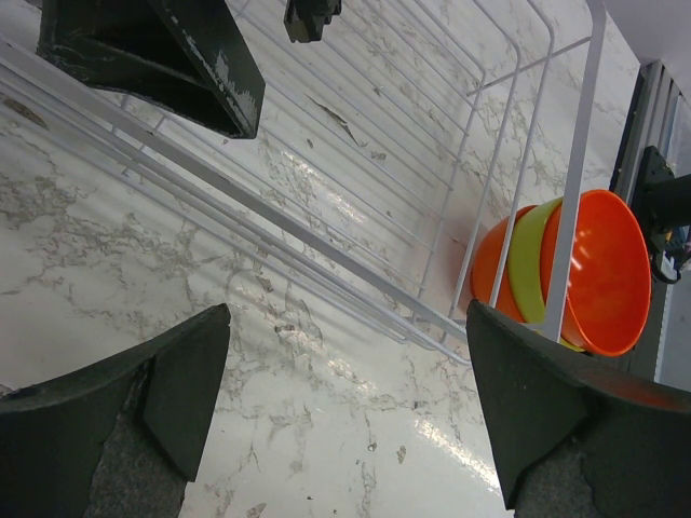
Q1. Could you estimate how far the point at 89,397 is from the camera? Give it in cm. A rough figure will do.
A1. I'd say 7 centimetres.

Q2. Which has the larger depth value, the point at 380,268 or the point at 67,371?
A2. the point at 380,268

Q3. is the point at 423,91 closer than 90 centimetres to the camera
(yes/no)
A3. yes

